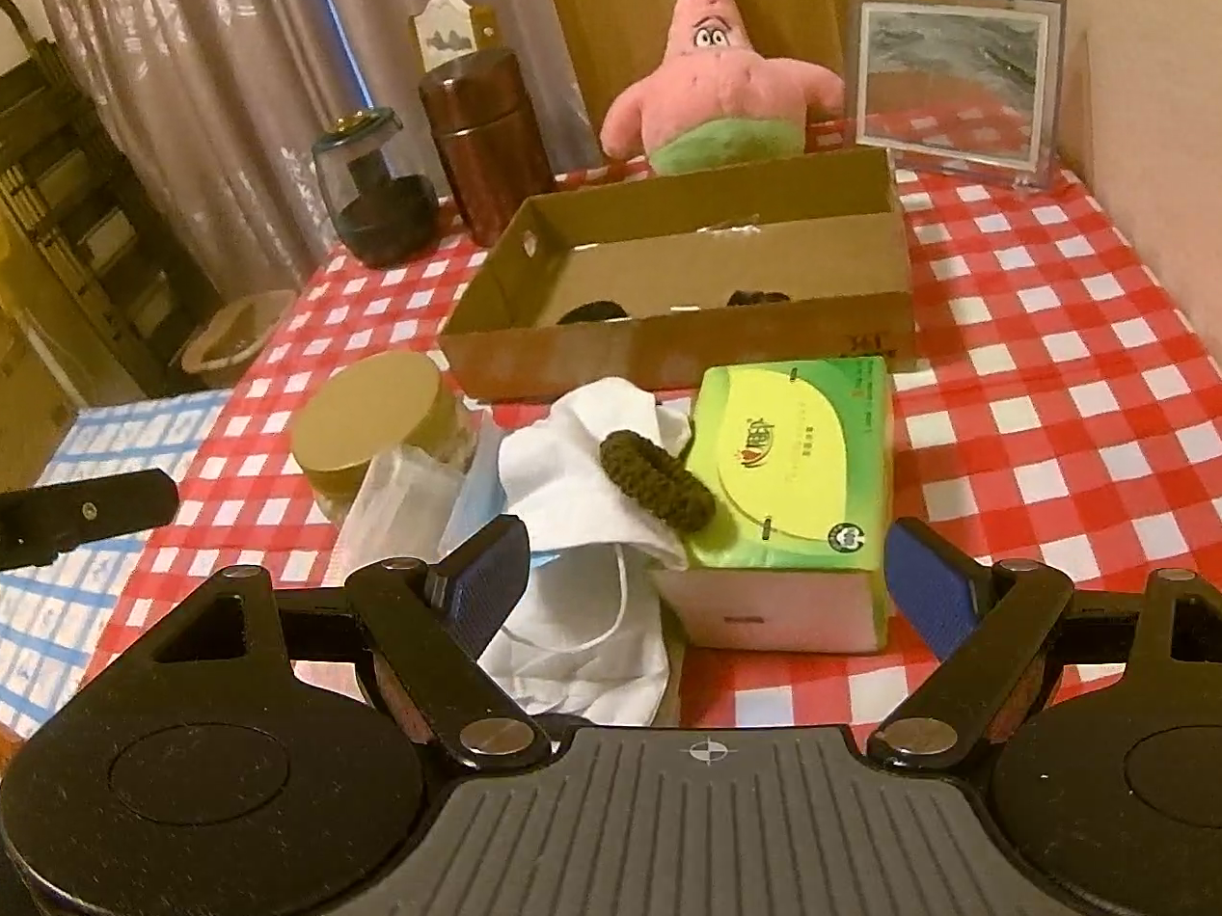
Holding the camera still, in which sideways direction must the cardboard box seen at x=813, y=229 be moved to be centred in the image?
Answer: Left.
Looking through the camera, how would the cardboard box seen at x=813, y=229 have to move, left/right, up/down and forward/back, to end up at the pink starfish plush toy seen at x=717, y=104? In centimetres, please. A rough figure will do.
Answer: 8 cm to the left, then 11 cm up, then 1 cm forward.
